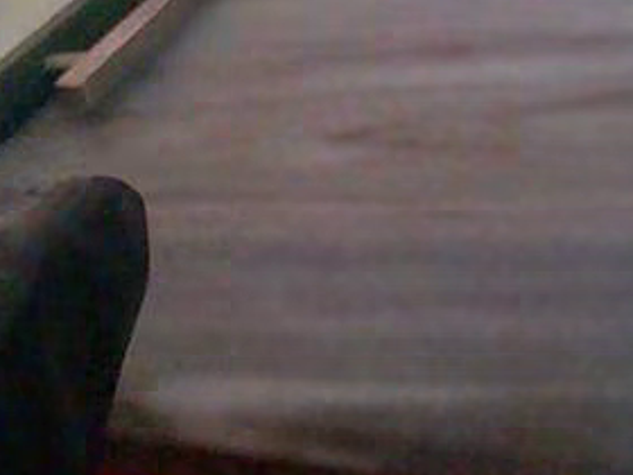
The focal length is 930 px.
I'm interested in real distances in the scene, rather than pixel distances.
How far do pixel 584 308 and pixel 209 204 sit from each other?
113 mm

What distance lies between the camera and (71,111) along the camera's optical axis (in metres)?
0.332

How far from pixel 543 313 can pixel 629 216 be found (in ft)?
0.142

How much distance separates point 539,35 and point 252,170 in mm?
121

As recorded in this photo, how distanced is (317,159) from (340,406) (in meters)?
0.099

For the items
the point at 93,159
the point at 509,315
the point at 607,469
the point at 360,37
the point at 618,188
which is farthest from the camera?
the point at 360,37

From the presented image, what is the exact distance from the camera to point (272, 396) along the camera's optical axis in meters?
0.208

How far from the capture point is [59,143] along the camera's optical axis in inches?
12.40

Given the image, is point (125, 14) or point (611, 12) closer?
point (611, 12)

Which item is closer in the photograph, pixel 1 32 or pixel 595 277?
pixel 595 277

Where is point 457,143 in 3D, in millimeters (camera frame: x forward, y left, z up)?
(275, -43, 28)

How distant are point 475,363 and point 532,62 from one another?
0.464 feet

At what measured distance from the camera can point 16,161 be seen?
12.21 inches

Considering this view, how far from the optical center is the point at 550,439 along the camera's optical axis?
18.7 centimetres

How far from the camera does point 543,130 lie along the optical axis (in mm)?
273

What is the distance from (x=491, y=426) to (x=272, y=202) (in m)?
0.102

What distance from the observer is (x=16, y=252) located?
0.256 ft

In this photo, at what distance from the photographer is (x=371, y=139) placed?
11.19 inches

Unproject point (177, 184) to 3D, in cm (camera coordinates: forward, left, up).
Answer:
(28.2, 4.2, 1.6)

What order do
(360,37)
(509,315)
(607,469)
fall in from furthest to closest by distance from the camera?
(360,37) → (509,315) → (607,469)

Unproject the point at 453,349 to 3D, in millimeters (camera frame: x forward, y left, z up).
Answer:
(209, -31, -25)

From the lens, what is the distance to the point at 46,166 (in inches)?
11.95

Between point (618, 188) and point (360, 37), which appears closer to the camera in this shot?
point (618, 188)
